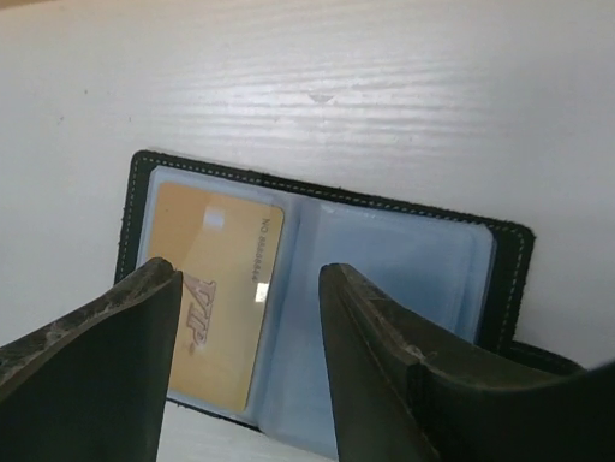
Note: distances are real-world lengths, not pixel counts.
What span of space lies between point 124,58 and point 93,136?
0.038 meters

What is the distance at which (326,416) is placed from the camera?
0.206 meters

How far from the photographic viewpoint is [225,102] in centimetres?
21.0

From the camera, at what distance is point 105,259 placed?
0.228m

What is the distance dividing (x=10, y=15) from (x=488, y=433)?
26.7 cm

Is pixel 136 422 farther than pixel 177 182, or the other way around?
pixel 177 182

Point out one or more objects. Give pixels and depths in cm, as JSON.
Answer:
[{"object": "sleeved gold card", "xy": [221, 248], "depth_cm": 20.8}, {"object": "card holder", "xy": [388, 261], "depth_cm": 19.5}]

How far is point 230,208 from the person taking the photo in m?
0.206

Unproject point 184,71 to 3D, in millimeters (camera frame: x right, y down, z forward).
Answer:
(-52, -67, 213)

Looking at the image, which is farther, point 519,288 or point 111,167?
point 111,167

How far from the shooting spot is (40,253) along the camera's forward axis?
0.236m

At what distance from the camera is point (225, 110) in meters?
0.210

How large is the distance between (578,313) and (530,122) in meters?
0.068

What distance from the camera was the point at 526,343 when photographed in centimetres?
19.4

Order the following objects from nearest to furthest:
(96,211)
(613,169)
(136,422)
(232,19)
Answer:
(136,422) → (613,169) → (232,19) → (96,211)

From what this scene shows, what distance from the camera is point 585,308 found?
0.621 feet

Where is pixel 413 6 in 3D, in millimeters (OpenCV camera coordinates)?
(39, -83, 192)

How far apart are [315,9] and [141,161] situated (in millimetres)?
95
